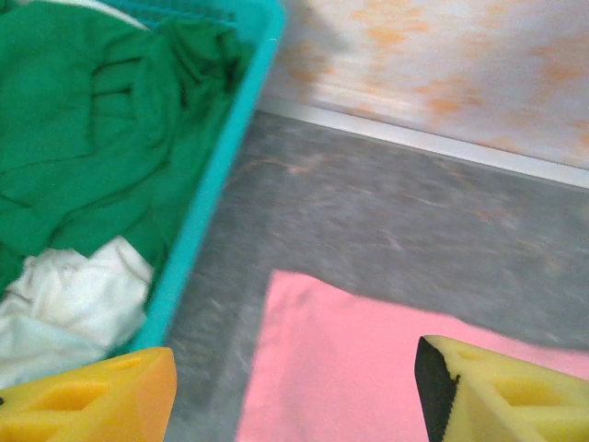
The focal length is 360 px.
Query: How much more must the gripper move forward for its fingers to be level with the pink cloth at column 332, row 377, in centimeters? Answer in a sentence.
Result: Along where the gripper points, the separation between its tips and the pink cloth at column 332, row 377 is 13.0 centimeters.
Query: Would lining up on the basket at column 259, row 20 mean heading right?
Result: Nope.
Query: In the gripper's frame, what's the up/down move from the current aim to the pink cloth at column 332, row 377, in centimeters? Answer in a sentence.
Result: In the wrist camera image, the vertical offset of the pink cloth at column 332, row 377 from the gripper's pointing line is 15.7 centimeters down.
Query: How much reach is still needed along the approach axis to get level with the basket at column 259, row 20, in centimeters? Answer in a sentence.
Result: The approach-axis offset between the TCP and the basket at column 259, row 20 is 26.7 centimeters.
Query: What's the left-right separation from the fingertips to the pink cloth at column 332, row 377, in centimeters? Answer in a sentence.
Result: The side-to-side move that centers the gripper on the pink cloth at column 332, row 377 is 3.0 centimeters to the right.
